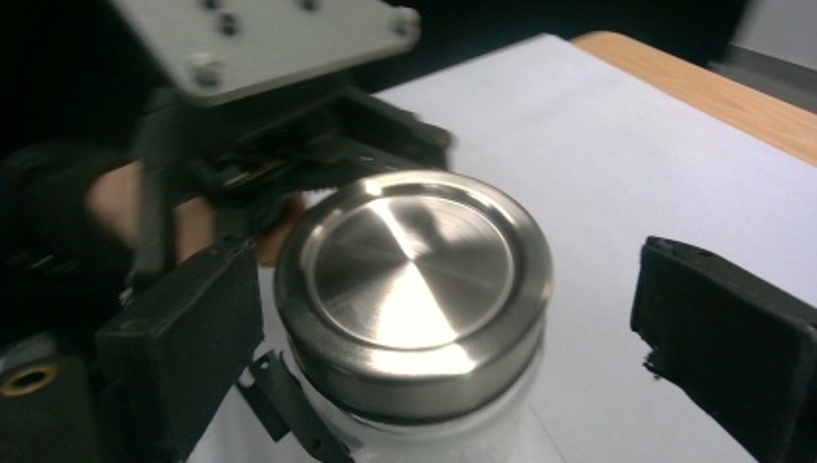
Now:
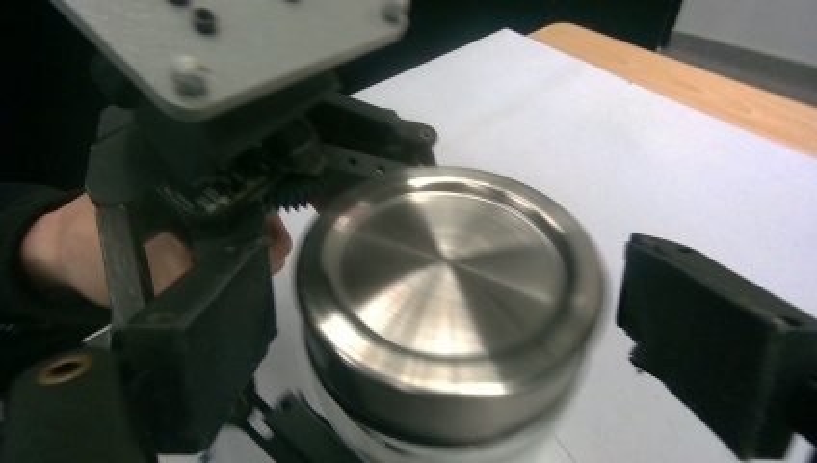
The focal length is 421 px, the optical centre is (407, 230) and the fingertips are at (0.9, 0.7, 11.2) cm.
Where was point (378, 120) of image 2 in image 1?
[396, 121]
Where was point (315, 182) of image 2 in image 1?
[331, 170]
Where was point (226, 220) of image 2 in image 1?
[242, 195]
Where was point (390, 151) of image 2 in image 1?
[407, 150]
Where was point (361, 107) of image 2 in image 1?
[380, 106]
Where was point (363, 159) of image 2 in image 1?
[378, 155]
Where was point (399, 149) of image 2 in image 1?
[416, 149]
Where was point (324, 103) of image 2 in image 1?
[345, 99]
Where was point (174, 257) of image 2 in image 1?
[205, 220]
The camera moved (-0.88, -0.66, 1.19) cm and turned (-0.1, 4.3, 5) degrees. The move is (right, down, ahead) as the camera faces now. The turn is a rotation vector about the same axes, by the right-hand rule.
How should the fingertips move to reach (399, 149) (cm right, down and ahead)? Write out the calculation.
Match in image 1: (416, 149)
Lens distortion: small
With the camera's turn undone = (416, 149) rotated by (0.1, -4.3, -5) degrees = (377, 149)
Shift in x = 377 - 399 = -22 px
Pixels from centre = 377 - 407 = -30 px
Depth = (focal length · move right - pixels from centre · move ahead) / shift = (421 · (-0.88) - (-30) · 1.19) / (-22) = (-370.48 - (-35.7)) / (-22) = -334.78 / (-22) = 15.2 cm
Right of the camera = (x - centre x) · depth / focal length = (399 - 407) · 15.2 / 421 = -0.3 cm
Down from the camera = (y - centre y) · depth / focal length = (149 - 230) · 15.2 / 421 = -2.9 cm
Offset = (right, down, depth) - fingertips = (-0.3, -2.9, 15.2) - (0.9, 0.7, 11.2) = (-1.2, -3.6, 4.0) cm
Would the fingertips close on that exact spot? no
